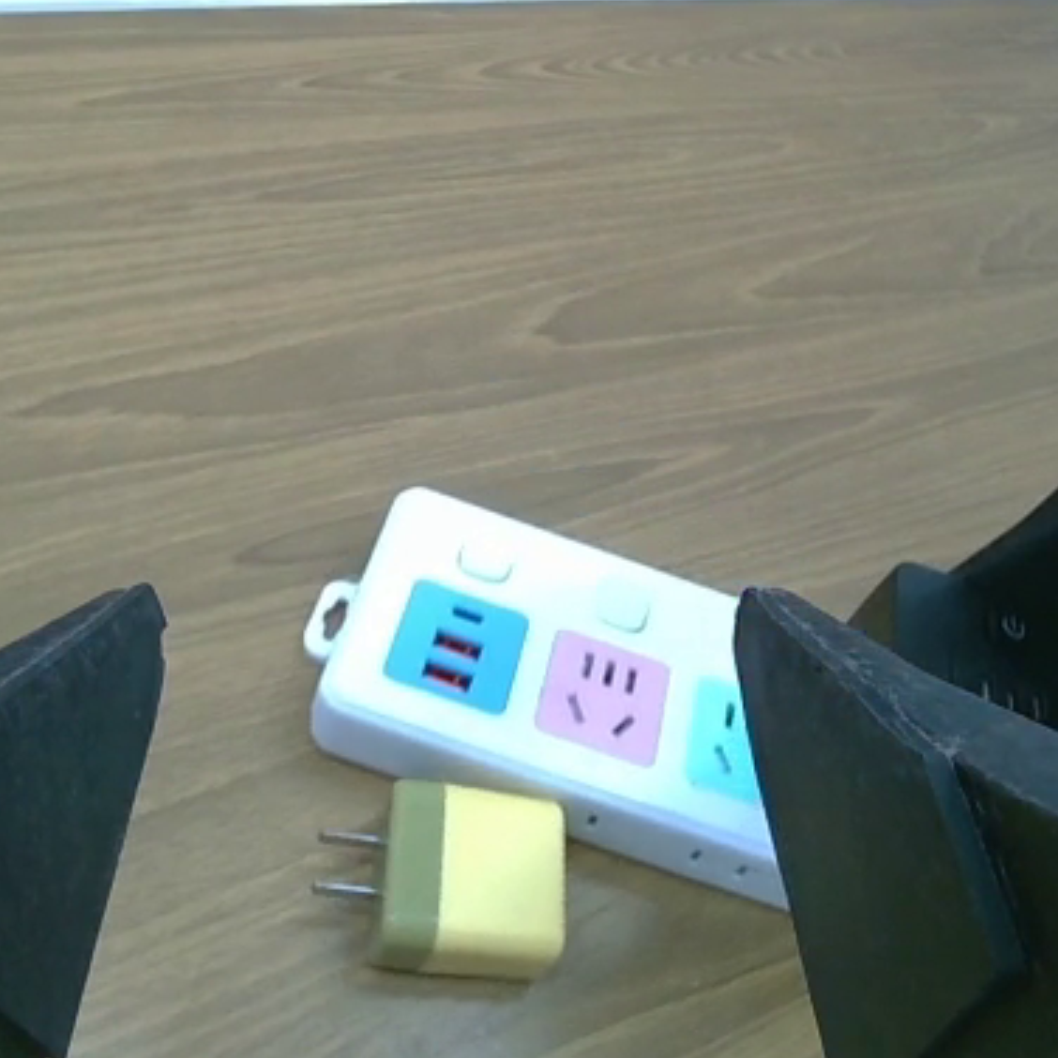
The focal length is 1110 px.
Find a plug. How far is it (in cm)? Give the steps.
Position in the image: (468, 896)
Opposite edges: (431, 971), (454, 787)
Span in the image = √((454 - 431)² + (971 - 787)²) = 185 px
Physical span ≈ 4.3 cm
Distance from the camera = focal length · physical span / span in the image = 1110 · 4.3 / 185 = 25.8 cm
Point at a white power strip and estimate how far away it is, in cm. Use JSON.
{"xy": [513, 657], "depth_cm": 29.7}
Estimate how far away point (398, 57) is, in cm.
52.6
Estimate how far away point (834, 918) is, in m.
0.112
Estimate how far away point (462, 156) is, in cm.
48.8
